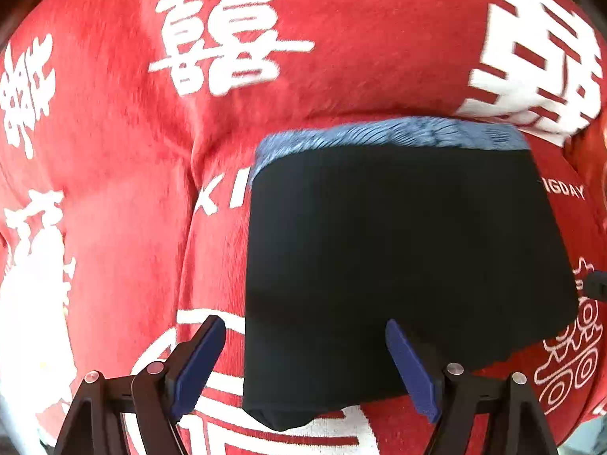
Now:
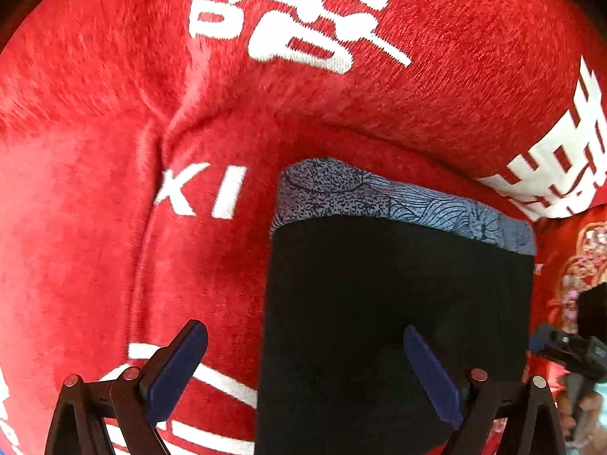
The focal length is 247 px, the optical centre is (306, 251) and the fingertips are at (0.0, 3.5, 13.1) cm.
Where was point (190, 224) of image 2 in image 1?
[216, 217]
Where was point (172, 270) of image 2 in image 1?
[205, 251]
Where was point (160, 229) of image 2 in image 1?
[198, 227]
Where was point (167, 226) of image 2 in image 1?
[202, 224]
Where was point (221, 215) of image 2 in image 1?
[236, 205]
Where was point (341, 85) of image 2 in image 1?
[283, 86]
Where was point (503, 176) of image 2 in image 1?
[476, 98]
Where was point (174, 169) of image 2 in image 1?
[204, 186]
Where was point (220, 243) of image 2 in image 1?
[236, 223]
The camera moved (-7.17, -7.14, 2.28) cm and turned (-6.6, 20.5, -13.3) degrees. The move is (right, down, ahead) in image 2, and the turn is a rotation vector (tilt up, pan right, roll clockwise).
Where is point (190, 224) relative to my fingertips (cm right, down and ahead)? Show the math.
In image 1: (216, 217)
Lens distortion: small
Without the rotation = (216, 217) rotated by (6.6, -20.5, 13.3) degrees = (109, 138)
Parallax in y = 138 - 224 = -86 px
Pixels from centre = 138 - 251 = -113 px
Depth = (focal length * move down - pixels from centre * move ahead) / parallax = (247 * (-7.14) - (-113) * 2.28) / (-86) = (-1763.58 - (-257.64)) / (-86) = -1505.94 / (-86) = 17.5 cm
Right of the camera ≈ -9.0 cm
Down from the camera ≈ -2.1 cm
Offset = (right, down, depth) - fingertips = (-9.0, -2.1, 17.5) - (0.0, 3.5, 13.1) = (-9.0, -5.6, 4.4) cm
If I closed now, would that point be between the fingertips? no
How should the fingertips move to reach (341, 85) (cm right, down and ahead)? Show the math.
In image 1: (283, 86)
Lens distortion: significant, but it mostly cancels in the depth
Without the rotation = (283, 86) rotated by (6.6, -20.5, 13.3) degrees = (232, 13)
Parallax in x = 232 - 341 = -109 px
Pixels from centre = 232 - 306 = -74 px
Depth = (focal length * move right - pixels from centre * move ahead) / parallax = (247 * (-7.17) - (-74) * 2.28) / (-109) = (-1770.99 - (-168.72)) / (-109) = -1602.27 / (-109) = 14.7 cm
Right of the camera ≈ 2.5 cm
Down from the camera ≈ -11.9 cm
Offset = (right, down, depth) - fingertips = (2.5, -11.9, 14.7) - (0.0, 3.5, 13.1) = (2.5, -15.4, 1.6) cm
If I closed now, would that point be between the fingertips? no
